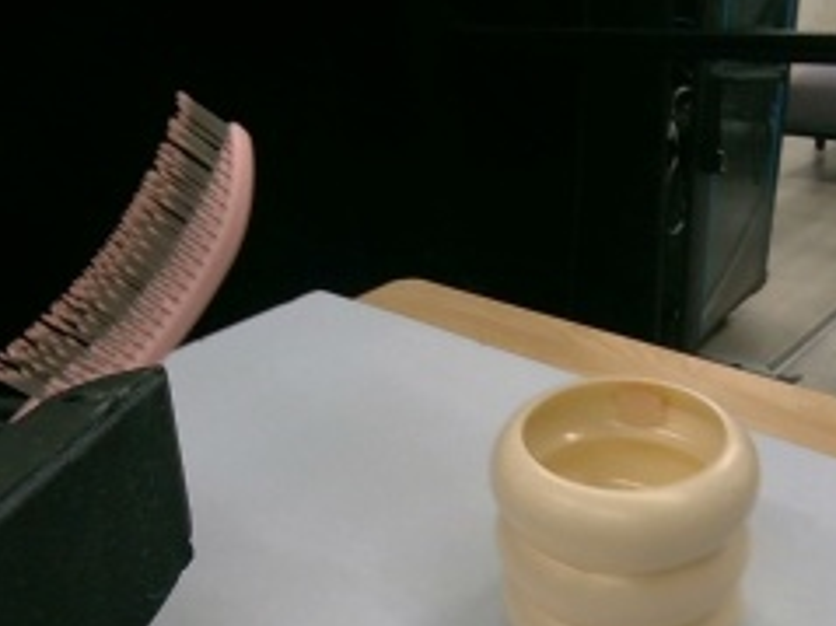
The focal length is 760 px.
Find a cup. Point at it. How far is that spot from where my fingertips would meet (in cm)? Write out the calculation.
Where the fingertips would meet: pixel (548, 452), depth ≈ 11.2 cm
Cup: pixel (624, 529), depth ≈ 26.1 cm
Forward = object depth − fingertip depth = 26.1 − 11.2 = 14.9 cm
Right of the fingertips ≈ 3.8 cm
Down from the fingertips ≈ 3.5 cm
Total distance = √(forward² + right² + down²) = √(14.9² + 3.8² + 3.5²) = 15.8 cm
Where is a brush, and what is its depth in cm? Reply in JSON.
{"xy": [145, 246], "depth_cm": 26.6}
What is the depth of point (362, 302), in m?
0.666
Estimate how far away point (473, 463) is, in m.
0.449
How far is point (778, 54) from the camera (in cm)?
106.6
